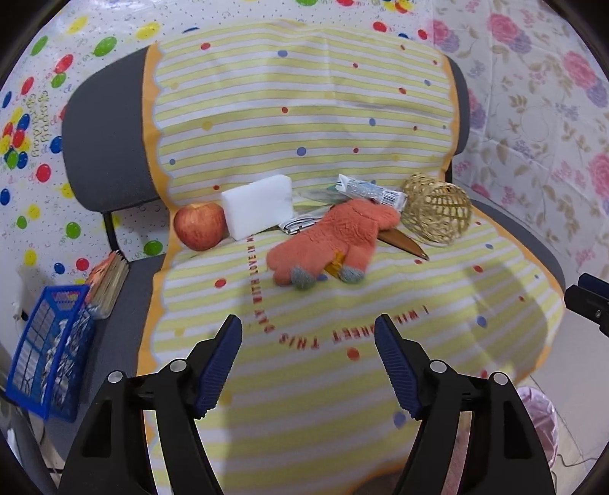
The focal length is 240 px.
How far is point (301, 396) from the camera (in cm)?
15.6
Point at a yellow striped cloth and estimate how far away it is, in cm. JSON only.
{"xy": [307, 416], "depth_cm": 14.4}
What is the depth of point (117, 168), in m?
0.253
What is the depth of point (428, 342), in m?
0.183
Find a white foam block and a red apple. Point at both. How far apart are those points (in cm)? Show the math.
White foam block: at (254, 206), depth ~ 31.5 cm
Red apple: at (200, 225), depth ~ 29.3 cm
Gap in the image plane ~ 7.7 cm
Depth gap = 31.5 - 29.3 = 2.2 cm
Distance = sqrt(gap in the image plane**2 + depth gap**2) = sqrt(7.7**2 + 2.2**2) = 8.0 cm
